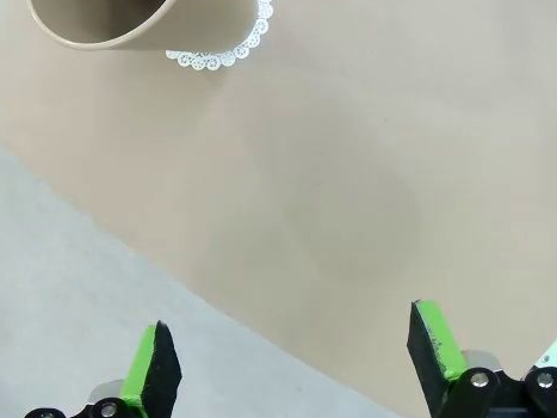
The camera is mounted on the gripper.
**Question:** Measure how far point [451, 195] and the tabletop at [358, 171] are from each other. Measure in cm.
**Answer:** About 7.2 cm, straight-line.

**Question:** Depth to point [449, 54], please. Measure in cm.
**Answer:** 27.7 cm.

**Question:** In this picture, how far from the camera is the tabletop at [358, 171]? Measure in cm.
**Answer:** 30.9 cm from the camera.

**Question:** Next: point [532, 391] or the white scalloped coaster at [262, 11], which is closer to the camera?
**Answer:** Point [532, 391], I think.

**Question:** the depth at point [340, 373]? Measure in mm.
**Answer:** 355 mm or so.

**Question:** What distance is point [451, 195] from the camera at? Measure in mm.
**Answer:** Close to 302 mm.

